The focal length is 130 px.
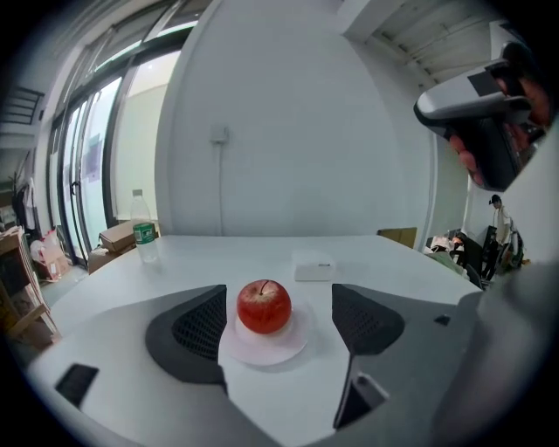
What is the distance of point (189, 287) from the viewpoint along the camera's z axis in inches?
10.17

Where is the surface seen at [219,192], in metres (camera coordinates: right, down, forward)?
(-0.313, -0.149, 0.627)

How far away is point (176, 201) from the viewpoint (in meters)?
0.595

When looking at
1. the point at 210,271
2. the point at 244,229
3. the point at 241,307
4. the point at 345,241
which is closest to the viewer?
the point at 241,307

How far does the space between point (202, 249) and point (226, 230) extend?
0.222 meters

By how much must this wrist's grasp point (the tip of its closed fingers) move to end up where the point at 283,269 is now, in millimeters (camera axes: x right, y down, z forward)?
(-2, 80, 246)

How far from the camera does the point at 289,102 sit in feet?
1.852

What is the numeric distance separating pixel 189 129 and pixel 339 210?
0.950 m

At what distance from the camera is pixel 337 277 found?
31.4 centimetres

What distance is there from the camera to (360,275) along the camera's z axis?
0.313m

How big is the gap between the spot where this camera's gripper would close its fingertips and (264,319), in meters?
0.085

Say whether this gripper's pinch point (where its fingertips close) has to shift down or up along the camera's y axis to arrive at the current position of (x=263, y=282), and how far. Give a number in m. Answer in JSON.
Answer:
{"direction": "down", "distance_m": 0.037}

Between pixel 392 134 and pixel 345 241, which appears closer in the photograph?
pixel 345 241

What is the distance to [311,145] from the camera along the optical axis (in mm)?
639

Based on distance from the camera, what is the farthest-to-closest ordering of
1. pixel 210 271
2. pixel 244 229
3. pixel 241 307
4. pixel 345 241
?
pixel 244 229
pixel 345 241
pixel 210 271
pixel 241 307

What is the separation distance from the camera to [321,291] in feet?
0.876

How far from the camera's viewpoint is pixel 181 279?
0.280 m

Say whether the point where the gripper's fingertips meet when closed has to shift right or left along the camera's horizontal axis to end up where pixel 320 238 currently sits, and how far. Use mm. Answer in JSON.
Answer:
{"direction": "right", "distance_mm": 175}

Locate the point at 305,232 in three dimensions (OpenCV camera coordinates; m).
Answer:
(0.137, 0.063, 0.742)

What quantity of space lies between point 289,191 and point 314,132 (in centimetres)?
36.1

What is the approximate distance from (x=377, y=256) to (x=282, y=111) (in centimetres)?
80.3

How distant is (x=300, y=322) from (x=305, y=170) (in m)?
0.657

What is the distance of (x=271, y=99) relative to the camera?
54.7 cm

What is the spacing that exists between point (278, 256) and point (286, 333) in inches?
10.71

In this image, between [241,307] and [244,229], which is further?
[244,229]

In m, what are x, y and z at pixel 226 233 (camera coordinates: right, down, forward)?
(-0.294, 0.064, 0.680)
